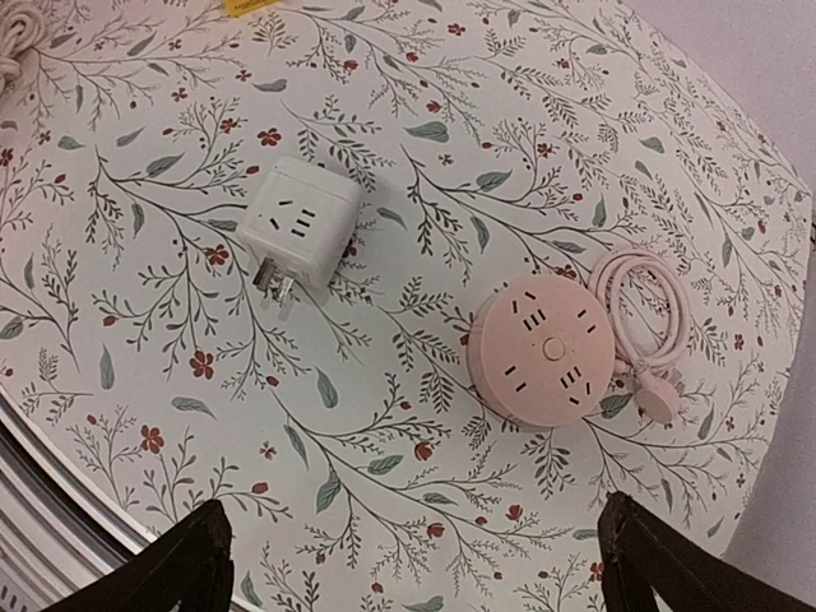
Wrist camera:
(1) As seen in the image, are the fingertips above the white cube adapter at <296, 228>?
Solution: No.
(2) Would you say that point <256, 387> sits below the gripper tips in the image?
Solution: No.
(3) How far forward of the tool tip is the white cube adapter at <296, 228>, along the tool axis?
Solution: Approx. 161 millimeters.
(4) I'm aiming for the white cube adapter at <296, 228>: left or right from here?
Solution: Left.
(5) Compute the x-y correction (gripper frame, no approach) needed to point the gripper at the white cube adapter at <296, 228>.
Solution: 61 millimeters to the left / 29 millimeters up.
